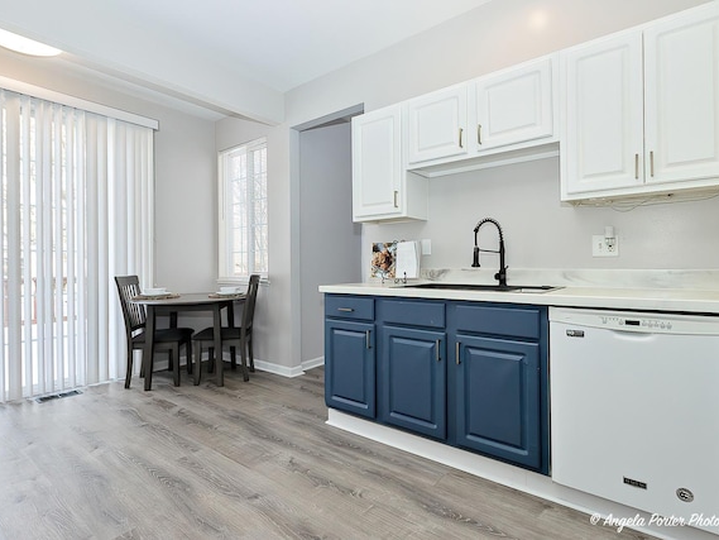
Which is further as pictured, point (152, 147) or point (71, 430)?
point (152, 147)

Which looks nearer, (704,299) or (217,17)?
(704,299)

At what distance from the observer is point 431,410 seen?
7.25 ft

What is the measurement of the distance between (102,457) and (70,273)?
1953 mm

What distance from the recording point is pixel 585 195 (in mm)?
1991

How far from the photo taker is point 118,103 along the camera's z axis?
3938mm

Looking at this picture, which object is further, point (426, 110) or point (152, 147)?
point (152, 147)

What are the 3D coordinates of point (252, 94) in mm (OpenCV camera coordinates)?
(-979, -1607, 3696)

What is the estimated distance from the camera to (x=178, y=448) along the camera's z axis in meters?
2.44

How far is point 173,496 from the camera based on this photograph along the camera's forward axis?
1936mm

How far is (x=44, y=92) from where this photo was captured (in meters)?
3.41

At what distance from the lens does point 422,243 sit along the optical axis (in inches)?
116

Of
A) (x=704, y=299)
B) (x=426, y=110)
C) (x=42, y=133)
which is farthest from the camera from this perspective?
(x=42, y=133)

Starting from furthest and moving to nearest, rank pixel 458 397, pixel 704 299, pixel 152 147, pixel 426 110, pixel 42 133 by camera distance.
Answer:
pixel 152 147
pixel 42 133
pixel 426 110
pixel 458 397
pixel 704 299

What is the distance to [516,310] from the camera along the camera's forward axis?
6.23 ft

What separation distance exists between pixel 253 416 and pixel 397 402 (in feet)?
3.91

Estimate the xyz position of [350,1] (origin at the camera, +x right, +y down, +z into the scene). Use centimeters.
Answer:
(-6, -174, 261)

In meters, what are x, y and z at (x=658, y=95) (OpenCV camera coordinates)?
(1.34, -0.78, 1.76)

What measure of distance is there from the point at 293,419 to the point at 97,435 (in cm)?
124

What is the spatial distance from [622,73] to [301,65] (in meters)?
2.49

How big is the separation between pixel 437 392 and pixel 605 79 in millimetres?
1784

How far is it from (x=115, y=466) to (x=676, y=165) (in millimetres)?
3181

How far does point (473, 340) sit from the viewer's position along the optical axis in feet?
6.71
